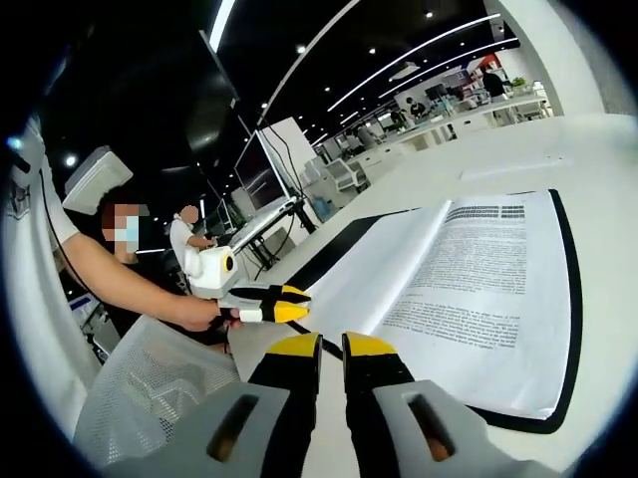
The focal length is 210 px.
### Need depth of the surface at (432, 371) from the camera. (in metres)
That's 0.117 m.

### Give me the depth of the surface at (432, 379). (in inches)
The surface at (432, 379) sits about 4.4 in away.

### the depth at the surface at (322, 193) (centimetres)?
I'd say 410.7 cm.

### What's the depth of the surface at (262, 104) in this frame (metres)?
3.404 m, roughly.

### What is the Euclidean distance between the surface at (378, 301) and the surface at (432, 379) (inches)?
I'd say 4.8 in.

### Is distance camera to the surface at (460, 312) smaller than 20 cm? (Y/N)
Y

